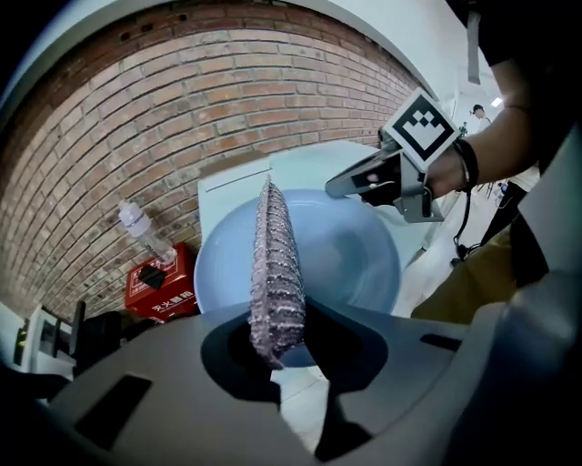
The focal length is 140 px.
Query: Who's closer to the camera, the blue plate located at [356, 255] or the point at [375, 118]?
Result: The blue plate located at [356, 255]
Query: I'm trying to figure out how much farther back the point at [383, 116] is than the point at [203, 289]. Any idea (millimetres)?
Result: 667 millimetres
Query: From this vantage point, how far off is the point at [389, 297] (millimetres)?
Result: 111 millimetres
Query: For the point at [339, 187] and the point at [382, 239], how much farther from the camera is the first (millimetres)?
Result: 41 millimetres
